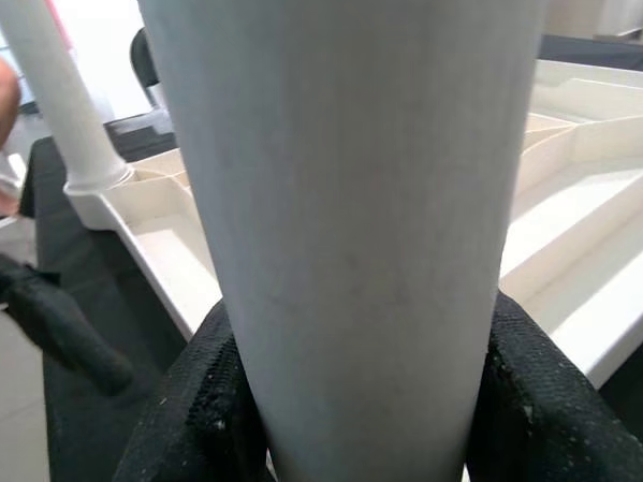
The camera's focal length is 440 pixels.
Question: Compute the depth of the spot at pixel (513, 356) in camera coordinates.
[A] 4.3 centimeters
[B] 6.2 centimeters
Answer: B

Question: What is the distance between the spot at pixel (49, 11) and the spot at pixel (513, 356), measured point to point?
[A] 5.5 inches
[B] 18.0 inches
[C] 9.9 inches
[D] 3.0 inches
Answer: B

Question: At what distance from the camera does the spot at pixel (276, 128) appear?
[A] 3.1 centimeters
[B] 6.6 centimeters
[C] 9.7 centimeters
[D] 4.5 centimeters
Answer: D

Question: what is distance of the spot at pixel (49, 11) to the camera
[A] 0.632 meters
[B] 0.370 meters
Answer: B

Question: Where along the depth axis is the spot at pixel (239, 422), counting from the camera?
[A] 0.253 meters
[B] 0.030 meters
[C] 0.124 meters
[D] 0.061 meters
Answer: D

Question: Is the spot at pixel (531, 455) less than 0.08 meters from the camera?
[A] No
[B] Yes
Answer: B

